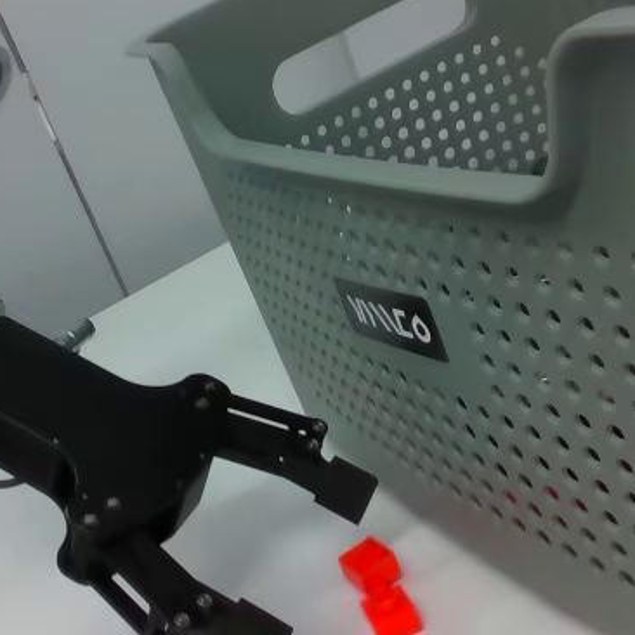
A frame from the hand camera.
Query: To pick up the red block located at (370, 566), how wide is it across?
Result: 0.7 inches.
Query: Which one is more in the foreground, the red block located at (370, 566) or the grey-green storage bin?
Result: The grey-green storage bin.
